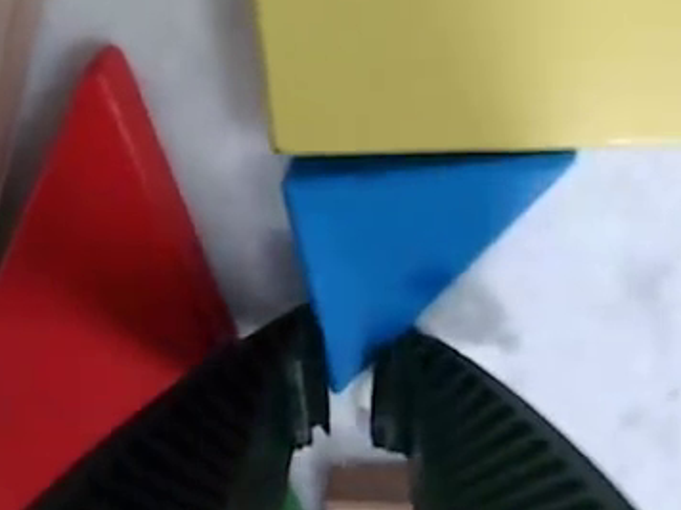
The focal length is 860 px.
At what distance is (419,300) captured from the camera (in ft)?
0.360

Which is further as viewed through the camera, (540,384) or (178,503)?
(540,384)

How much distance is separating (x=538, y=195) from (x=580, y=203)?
1.2cm

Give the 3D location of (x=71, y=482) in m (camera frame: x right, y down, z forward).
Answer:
(-0.028, 0.024, 0.094)

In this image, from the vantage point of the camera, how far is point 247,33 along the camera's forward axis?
0.329 feet

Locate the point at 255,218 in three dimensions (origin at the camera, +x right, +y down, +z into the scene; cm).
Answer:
(-1.1, -0.5, 11.3)

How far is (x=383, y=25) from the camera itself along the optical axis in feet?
0.291

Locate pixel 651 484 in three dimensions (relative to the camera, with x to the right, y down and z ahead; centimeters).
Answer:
(4.8, 3.5, 13.3)

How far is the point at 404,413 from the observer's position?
0.364 feet

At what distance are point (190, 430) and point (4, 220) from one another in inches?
1.56

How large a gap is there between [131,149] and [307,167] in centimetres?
2.1

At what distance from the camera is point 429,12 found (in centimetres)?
8.8

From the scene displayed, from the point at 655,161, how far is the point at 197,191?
0.189ft

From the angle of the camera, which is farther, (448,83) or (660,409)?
(660,409)

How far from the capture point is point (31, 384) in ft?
0.400

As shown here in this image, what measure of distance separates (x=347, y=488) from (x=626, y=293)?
0.165 feet

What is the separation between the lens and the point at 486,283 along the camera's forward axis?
116mm

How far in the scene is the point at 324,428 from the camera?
0.402ft

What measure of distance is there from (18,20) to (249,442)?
0.174 ft

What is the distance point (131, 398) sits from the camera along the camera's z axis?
0.122m

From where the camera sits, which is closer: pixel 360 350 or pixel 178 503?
pixel 178 503
